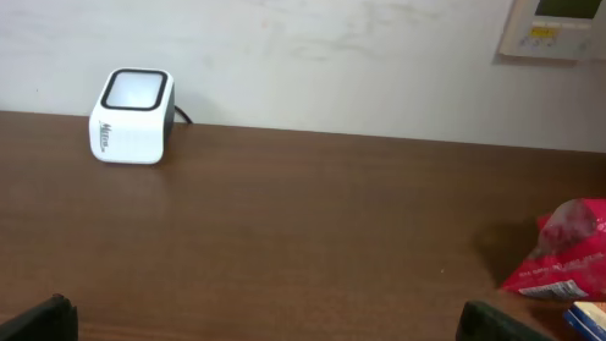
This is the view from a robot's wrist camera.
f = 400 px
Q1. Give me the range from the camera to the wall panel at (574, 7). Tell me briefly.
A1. Depth: 56.9 cm.

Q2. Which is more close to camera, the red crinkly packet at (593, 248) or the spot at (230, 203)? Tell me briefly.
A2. Pretty sure it's the red crinkly packet at (593, 248).

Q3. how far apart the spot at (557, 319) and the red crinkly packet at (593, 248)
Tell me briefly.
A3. Best guess: 6.4 cm.

